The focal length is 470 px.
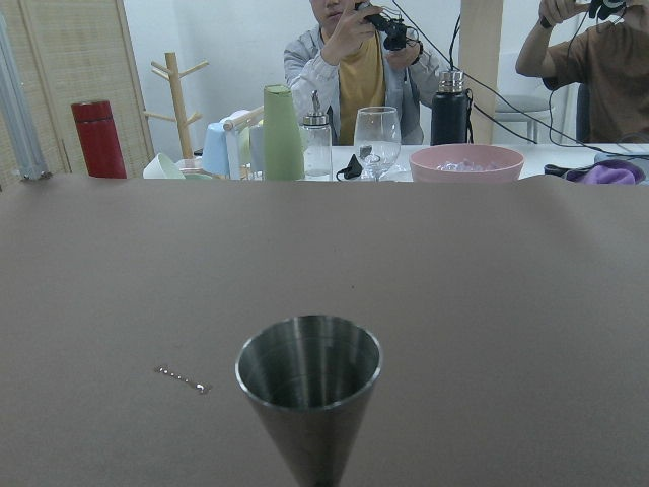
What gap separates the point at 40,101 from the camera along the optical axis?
1.56 m

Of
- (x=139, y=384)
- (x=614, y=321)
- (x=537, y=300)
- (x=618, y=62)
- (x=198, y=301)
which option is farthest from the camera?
(x=618, y=62)

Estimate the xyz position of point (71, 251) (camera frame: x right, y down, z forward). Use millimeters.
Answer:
(-292, 6, 542)

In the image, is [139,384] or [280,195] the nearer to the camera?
[139,384]

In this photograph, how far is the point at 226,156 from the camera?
89.4cm

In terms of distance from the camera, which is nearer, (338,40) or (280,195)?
(280,195)

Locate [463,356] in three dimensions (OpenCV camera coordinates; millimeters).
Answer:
(97, 77, 331)

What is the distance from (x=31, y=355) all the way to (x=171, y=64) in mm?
909

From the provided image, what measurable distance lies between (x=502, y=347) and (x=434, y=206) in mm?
297

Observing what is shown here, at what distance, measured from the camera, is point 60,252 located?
54.1 cm

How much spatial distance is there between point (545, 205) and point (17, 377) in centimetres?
57.1

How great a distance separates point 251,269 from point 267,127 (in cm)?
37.7

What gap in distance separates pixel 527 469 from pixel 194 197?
1.903 ft

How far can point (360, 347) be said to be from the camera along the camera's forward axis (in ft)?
0.54

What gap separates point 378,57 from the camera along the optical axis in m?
1.32

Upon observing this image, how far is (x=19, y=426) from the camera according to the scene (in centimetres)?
29.3

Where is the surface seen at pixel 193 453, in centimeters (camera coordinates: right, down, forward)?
(-7.5, 11.7, 26.7)

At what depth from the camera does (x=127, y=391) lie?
12.55 inches

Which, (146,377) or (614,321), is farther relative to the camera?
(614,321)

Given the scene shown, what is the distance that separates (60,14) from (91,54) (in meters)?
0.16

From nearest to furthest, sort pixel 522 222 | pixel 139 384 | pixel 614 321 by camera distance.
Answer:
pixel 139 384 → pixel 614 321 → pixel 522 222

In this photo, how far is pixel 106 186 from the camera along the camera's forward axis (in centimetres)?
77.8

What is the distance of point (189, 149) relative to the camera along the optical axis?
1190 mm
